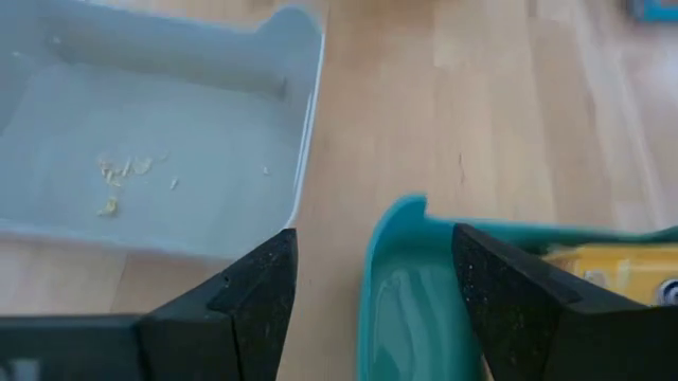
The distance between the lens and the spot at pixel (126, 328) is 3.5 cm.
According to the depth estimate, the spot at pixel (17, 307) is 17.4 cm from the camera.
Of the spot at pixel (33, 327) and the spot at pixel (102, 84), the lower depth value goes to the spot at pixel (33, 327).
